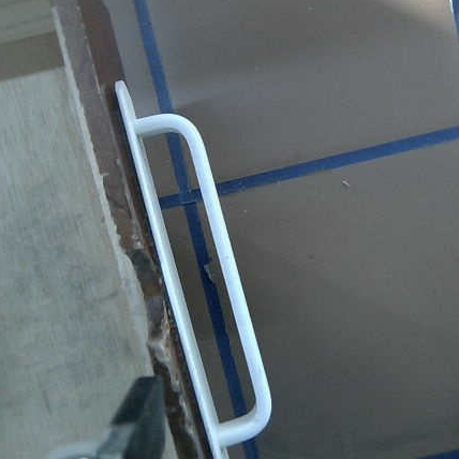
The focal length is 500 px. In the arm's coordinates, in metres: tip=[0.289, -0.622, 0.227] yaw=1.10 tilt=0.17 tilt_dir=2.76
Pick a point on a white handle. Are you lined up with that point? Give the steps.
White handle: at (240, 429)
Going straight down, the gripper lands at: (298, 297)
Offset right in the image ≈ -0.032 m
Offset up in the image ≈ -0.047 m
Image right, in the arm's axes = (cos(yaw), sin(yaw)) = (cos(1.10), sin(1.10)) = (0.454, 0.891)
Image up, in the arm's axes = (-sin(yaw), cos(yaw)) = (-0.891, 0.454)
Move = offset right · image right + offset up · image up = -0.032 · (0.454, 0.891) + (-0.047) · (-0.891, 0.454) = (0.027, -0.050) m
New position = tip + move = (0.289, -0.622) + (0.027, -0.050) = (0.316, -0.672) m
Distance to move = √(0.027² + (-0.050)²) = 0.057 m
Lined up (within 0.02 m)? 0.057 ≥ 0.02, so no
